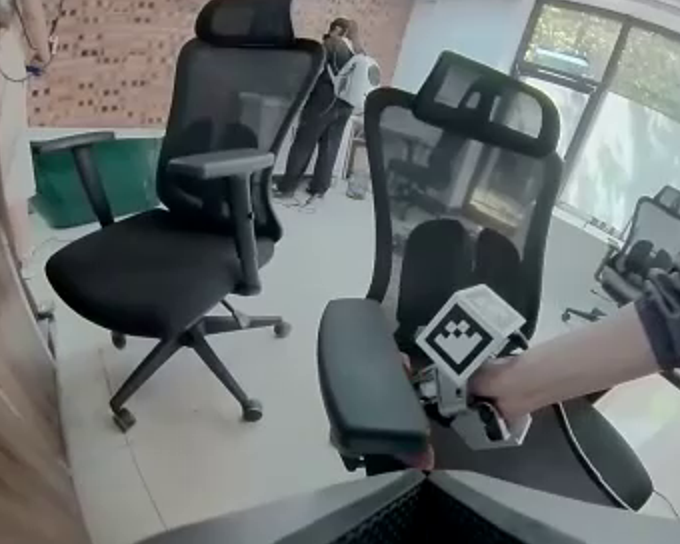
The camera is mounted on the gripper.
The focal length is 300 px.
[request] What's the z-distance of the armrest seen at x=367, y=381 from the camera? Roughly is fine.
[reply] 0.25 m
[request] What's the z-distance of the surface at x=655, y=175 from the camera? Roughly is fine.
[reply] 1.82 m
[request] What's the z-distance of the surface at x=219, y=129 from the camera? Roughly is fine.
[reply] 0.88 m
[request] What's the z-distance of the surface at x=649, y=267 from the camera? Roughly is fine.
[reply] 1.35 m
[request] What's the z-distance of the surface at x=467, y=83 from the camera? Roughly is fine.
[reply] 0.56 m
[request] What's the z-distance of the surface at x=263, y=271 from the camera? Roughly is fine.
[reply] 1.64 m
